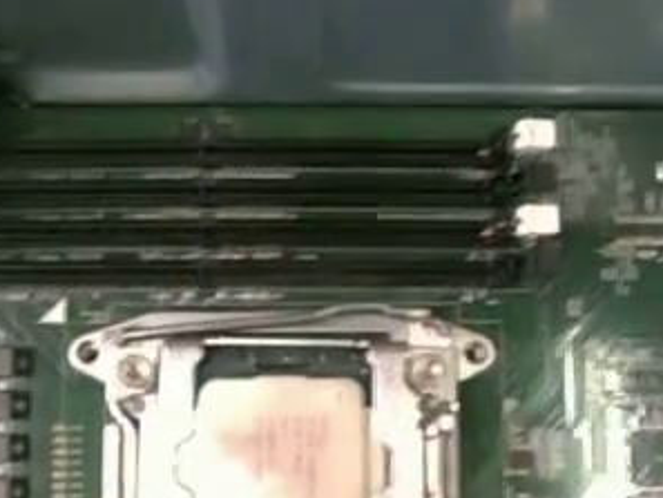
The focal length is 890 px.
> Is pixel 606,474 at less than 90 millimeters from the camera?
No
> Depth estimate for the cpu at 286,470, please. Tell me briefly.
Along the camera's viewing axis, the cpu at 286,470 is 201 millimeters out.
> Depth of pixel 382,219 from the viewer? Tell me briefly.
From the viewpoint of this photo, pixel 382,219 is 220 millimeters away.
